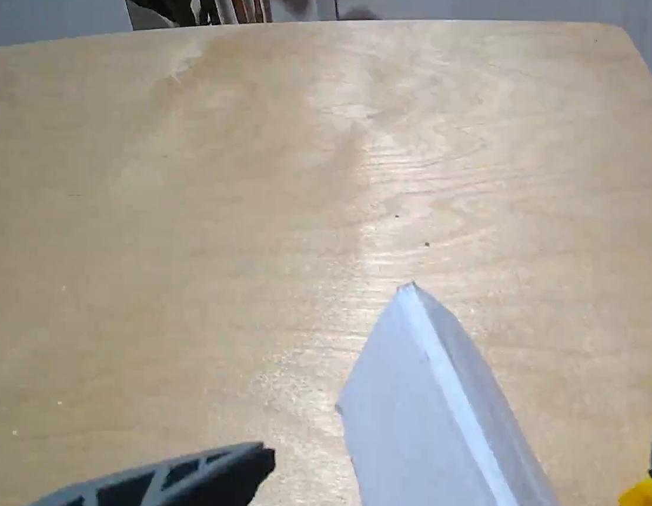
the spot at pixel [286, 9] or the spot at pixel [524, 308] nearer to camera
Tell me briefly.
The nearer one is the spot at pixel [524, 308].
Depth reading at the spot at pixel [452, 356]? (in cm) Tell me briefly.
The depth is 12.2 cm.
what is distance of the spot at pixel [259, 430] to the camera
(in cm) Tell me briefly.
17.9 cm from the camera.
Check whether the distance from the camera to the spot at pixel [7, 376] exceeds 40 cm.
no
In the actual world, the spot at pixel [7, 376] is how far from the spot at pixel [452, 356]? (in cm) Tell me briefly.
17.3 cm or so.
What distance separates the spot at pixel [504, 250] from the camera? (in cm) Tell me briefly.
That's 22.6 cm.
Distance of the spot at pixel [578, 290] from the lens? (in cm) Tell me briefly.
About 20.0 cm.
